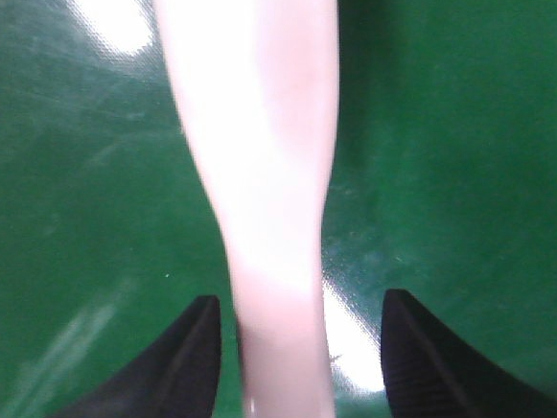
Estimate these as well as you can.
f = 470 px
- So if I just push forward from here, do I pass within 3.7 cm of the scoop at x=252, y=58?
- nope
